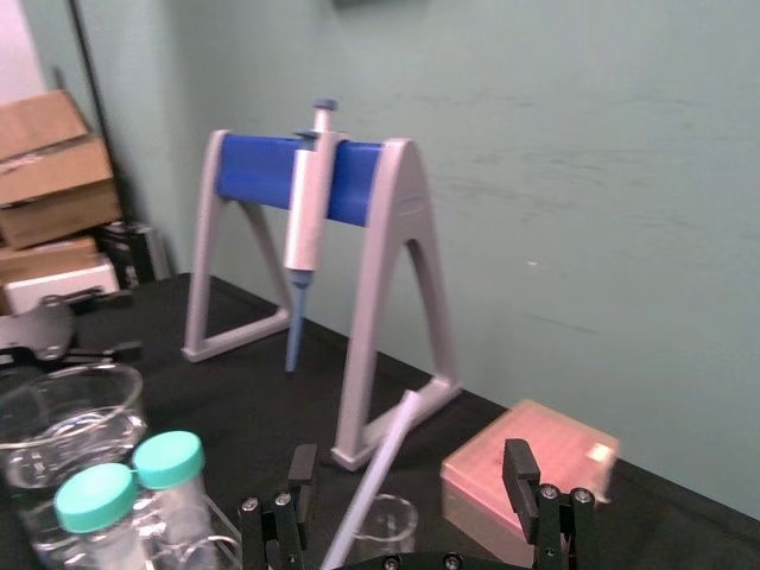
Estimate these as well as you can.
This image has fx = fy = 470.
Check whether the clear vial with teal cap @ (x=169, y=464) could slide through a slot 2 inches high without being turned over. No.
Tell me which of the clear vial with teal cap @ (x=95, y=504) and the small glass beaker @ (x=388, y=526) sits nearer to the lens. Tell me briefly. It's the clear vial with teal cap.
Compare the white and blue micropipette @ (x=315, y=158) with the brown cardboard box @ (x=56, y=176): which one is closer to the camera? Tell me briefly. The white and blue micropipette sits closer.
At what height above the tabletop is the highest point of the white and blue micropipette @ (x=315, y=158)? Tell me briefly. It reaches 11.4 inches.
